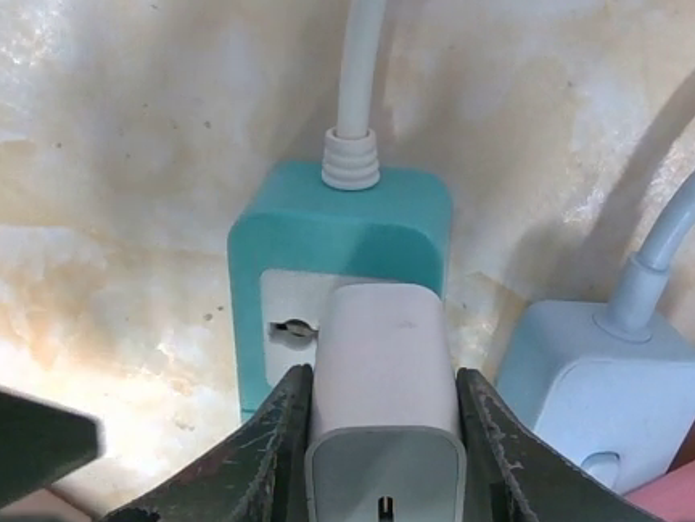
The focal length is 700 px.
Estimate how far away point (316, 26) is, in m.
0.159
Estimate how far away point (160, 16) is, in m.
0.161
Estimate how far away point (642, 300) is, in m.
0.160
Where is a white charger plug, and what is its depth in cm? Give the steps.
Location: (385, 447)
Edge pixels: (311, 432), (457, 432)
Size in pixels = 457 - 311 = 146 px
Actual size ≈ 2.4 cm
Distance from the camera = focal length × actual size / size in pixels = 700 × 2.4 / 146 = 11.5 cm
